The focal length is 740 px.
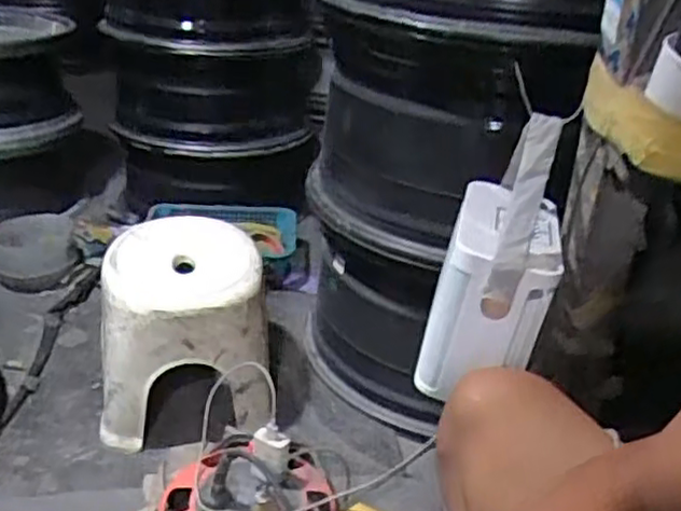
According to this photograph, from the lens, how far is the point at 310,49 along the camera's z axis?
4.801 ft

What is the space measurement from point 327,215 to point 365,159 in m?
0.12

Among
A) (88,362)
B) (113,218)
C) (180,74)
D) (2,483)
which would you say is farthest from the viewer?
(113,218)

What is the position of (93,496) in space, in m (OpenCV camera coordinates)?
(-0.318, 0.310, 0.953)

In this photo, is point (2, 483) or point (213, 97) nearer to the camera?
point (2, 483)

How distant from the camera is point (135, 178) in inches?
56.33

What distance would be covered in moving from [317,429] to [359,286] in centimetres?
22.2

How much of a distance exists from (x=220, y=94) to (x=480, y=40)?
72.8 centimetres

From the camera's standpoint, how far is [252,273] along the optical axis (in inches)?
40.22

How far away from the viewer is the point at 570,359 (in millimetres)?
720

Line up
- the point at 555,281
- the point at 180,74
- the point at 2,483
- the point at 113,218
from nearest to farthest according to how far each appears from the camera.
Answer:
the point at 555,281 < the point at 2,483 < the point at 180,74 < the point at 113,218

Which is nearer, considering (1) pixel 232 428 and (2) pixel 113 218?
(1) pixel 232 428

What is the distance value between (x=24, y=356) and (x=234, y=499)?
0.48 meters

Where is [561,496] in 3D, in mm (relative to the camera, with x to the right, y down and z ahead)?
(129, 140, 426)

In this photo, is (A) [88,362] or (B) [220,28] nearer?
(A) [88,362]

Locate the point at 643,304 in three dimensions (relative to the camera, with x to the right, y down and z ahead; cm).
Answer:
(29.4, 4.8, 70.9)

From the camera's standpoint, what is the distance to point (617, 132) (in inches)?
23.38

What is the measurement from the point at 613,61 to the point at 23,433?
87.9 centimetres

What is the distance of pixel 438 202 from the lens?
88.5 centimetres

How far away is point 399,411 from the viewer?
1.08 m

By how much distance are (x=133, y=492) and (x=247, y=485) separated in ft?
0.62

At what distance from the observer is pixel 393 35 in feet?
2.62

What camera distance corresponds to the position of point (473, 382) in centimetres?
56.3
